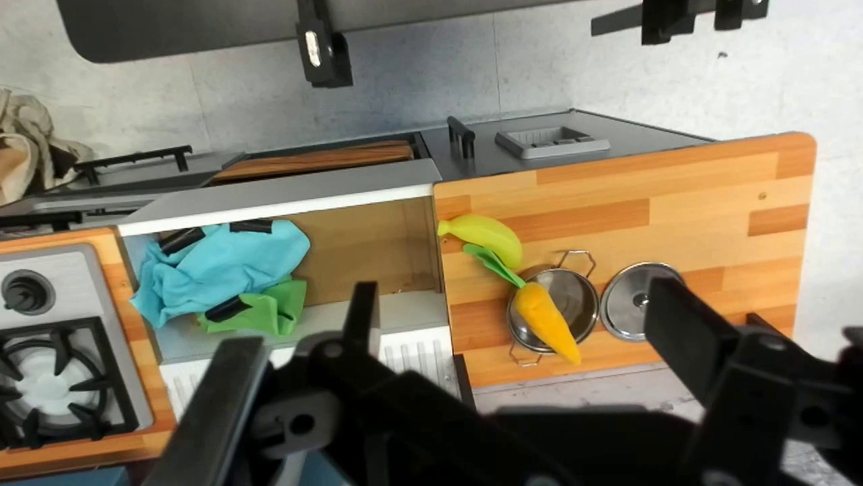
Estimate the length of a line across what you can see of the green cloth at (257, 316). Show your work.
Real span ≈ 10.6 cm
Edges: (217, 331), (304, 300)
Span in the image = √((304 - 217)² + (331 - 300)²) = 92 px
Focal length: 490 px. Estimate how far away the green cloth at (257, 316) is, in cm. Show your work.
Distance from the camera = focal length · real span / span in the image = 490 · 10.6 / 92 = 56.5 cm
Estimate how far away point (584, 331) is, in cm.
55.4
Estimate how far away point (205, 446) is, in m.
0.08
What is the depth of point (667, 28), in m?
0.37
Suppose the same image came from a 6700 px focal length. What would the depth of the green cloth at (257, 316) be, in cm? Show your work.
Distance from the camera = focal length · real span / span in the image = 6700 · 10.6 / 92 = 772.0 cm
